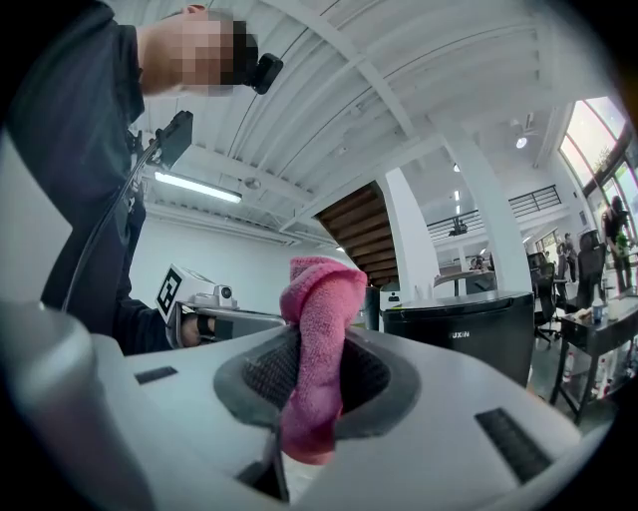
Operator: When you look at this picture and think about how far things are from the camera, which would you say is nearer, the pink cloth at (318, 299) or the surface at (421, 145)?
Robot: The pink cloth at (318, 299)
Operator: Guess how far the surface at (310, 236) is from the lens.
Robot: 3.59 m
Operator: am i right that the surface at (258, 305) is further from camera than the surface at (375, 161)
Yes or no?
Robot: Yes
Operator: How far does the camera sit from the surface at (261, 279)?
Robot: 3.29 m
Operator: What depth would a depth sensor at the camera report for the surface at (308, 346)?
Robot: 0.08 m
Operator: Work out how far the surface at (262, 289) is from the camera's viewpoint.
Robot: 3.24 m
